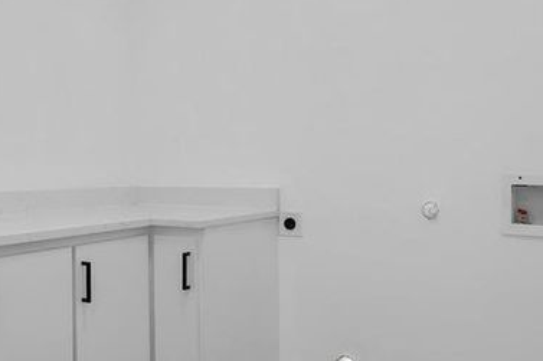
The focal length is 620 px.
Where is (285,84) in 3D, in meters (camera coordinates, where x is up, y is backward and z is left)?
(0.41, -2.63, -0.05)

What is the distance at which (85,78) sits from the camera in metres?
2.74

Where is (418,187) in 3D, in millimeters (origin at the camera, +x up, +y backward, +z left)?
(-23, -2410, -524)

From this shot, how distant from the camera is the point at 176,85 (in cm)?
289

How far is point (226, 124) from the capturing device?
9.06ft

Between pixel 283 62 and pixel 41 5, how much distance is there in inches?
41.8

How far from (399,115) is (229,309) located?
0.97 meters

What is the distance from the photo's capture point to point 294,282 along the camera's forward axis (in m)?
2.64

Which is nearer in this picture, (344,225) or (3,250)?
(3,250)

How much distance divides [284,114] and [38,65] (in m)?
1.07

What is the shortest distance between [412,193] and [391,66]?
486 mm

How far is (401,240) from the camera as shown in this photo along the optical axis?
8.01 feet

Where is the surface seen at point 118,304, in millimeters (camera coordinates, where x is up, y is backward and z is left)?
(-423, -2069, 527)

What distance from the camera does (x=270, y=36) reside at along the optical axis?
266 cm

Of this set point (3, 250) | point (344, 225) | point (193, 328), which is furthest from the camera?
point (344, 225)

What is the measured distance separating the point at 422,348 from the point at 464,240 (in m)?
0.43

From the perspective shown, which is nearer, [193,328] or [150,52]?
[193,328]

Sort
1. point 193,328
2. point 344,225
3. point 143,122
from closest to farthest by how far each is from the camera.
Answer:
point 193,328 < point 344,225 < point 143,122

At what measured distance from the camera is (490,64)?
228cm

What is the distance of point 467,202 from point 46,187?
1644mm

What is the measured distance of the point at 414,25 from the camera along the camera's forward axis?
2395 mm

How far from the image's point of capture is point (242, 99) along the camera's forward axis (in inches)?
107

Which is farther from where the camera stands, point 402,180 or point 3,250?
point 402,180
